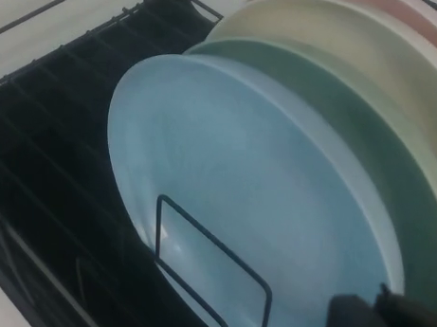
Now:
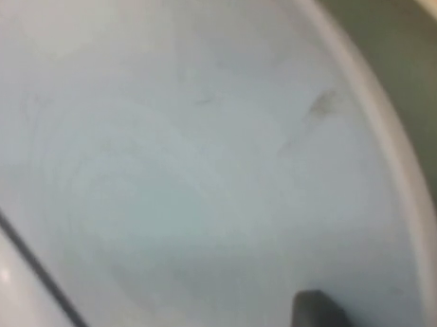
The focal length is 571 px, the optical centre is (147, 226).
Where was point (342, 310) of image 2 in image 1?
on the gripper
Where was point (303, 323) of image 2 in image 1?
on the gripper
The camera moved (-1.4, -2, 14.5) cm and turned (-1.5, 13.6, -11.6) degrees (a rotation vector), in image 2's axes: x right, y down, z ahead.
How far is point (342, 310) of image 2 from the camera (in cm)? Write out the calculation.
Match in image 1: it moves with the camera, so can't triangulate
Depth by eye ≈ 10.5 cm
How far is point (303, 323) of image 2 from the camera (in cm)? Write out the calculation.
Match in image 1: it moves with the camera, so can't triangulate
Depth by eye ≈ 10.8 cm
